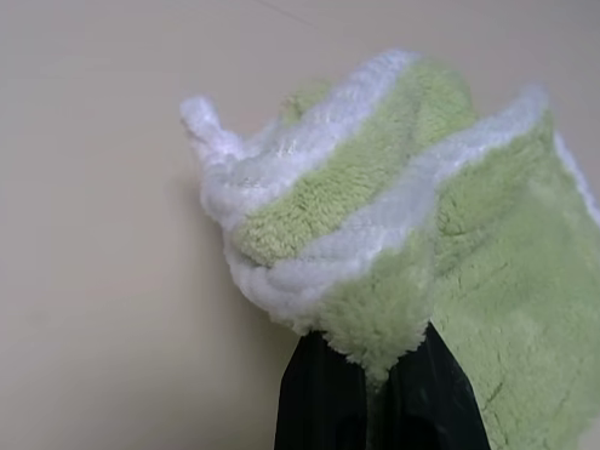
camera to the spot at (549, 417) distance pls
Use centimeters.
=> 13.3 cm
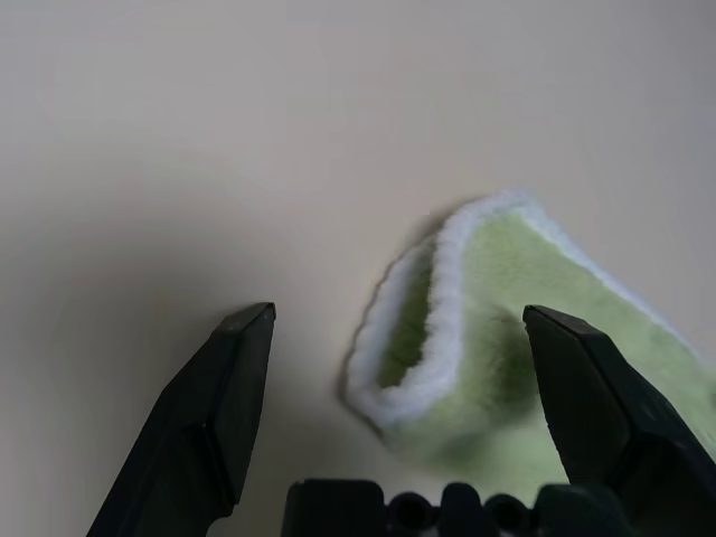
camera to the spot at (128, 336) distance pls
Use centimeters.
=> 11.6 cm
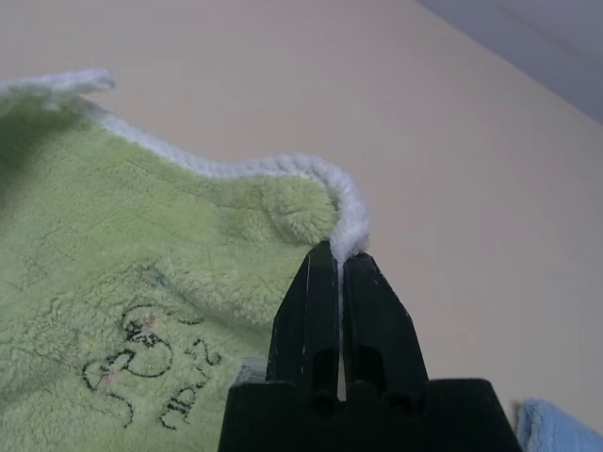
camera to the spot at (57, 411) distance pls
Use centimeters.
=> 13.2 cm
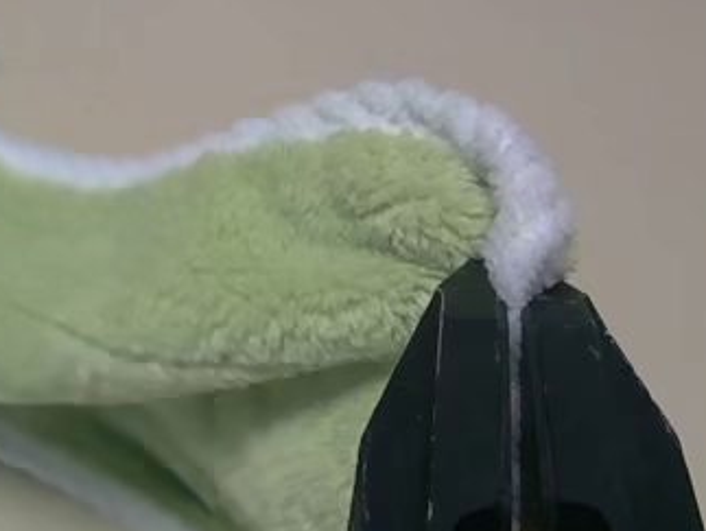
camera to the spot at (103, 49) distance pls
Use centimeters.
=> 38.1 cm
